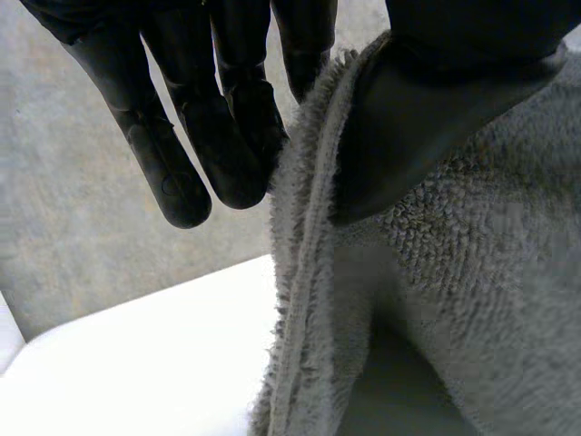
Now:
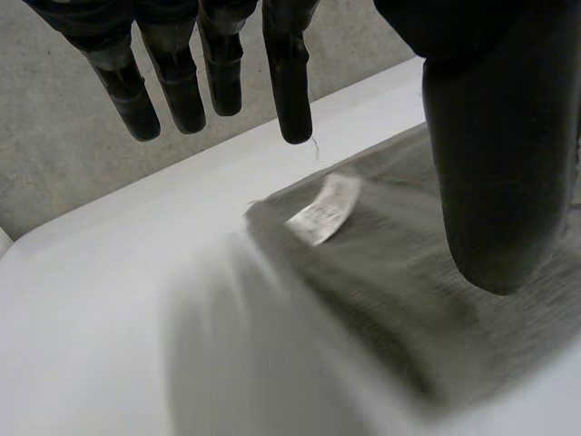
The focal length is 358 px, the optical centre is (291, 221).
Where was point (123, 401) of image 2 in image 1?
out of view
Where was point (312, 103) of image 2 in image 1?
hidden
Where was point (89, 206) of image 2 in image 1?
[105, 314]
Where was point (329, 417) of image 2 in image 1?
out of view
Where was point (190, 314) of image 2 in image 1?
out of view
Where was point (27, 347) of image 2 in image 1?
out of view
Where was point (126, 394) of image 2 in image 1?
out of view
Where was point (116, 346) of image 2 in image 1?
out of view
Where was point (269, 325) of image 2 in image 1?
out of view
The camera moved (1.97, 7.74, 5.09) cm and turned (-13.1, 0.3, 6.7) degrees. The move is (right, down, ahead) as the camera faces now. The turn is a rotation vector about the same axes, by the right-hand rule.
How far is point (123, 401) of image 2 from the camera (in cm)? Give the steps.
Match in image 1: out of view, so can't triangulate
Depth ≈ 24.0 cm
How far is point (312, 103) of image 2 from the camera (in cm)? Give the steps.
Match in image 1: hidden, so can't triangulate
Depth ≈ 69.3 cm
